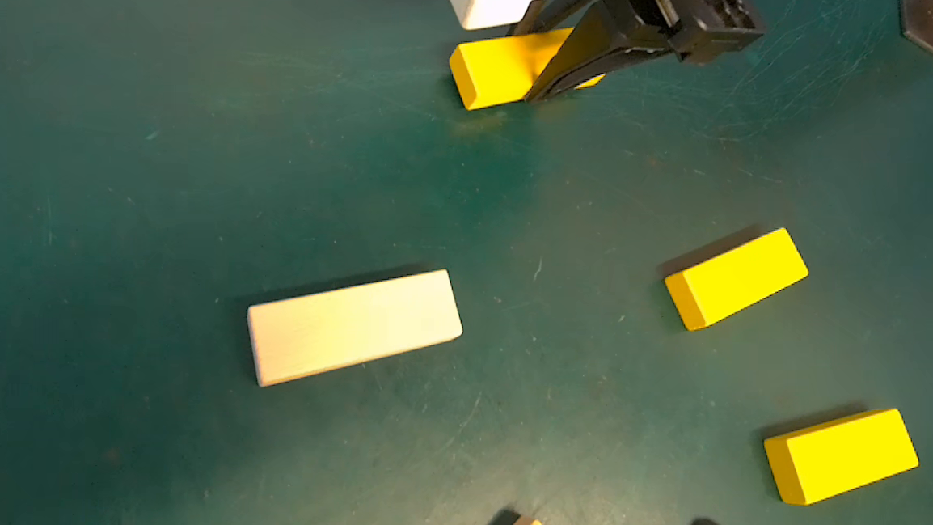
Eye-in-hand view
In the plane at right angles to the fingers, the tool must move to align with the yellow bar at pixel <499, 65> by 0.042m right and 0.021m up.
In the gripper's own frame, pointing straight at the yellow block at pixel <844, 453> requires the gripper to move down.
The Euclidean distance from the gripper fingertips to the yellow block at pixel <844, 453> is 0.294m.
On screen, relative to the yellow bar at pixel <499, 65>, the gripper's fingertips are lower.
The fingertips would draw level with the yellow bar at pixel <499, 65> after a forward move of 0.209m.
